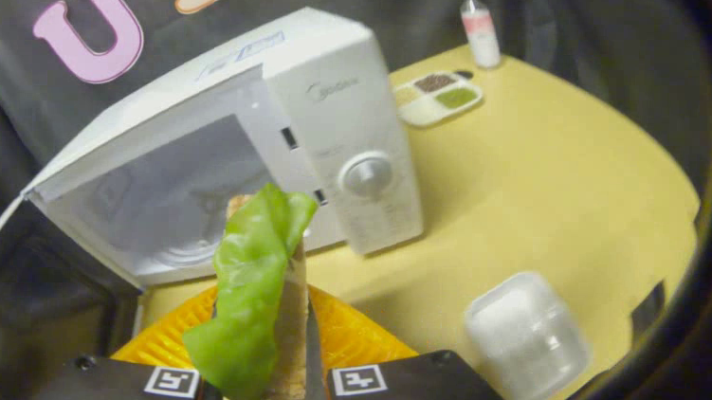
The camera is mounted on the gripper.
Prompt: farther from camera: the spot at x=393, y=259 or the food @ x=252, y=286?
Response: the spot at x=393, y=259

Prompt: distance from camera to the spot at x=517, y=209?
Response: 35.2 cm

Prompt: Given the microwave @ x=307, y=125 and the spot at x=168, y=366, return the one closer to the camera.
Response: the spot at x=168, y=366

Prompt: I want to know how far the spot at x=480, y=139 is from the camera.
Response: 46.2 cm

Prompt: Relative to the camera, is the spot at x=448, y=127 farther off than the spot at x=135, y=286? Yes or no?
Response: yes

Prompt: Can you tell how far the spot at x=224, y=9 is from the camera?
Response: 45.9 cm

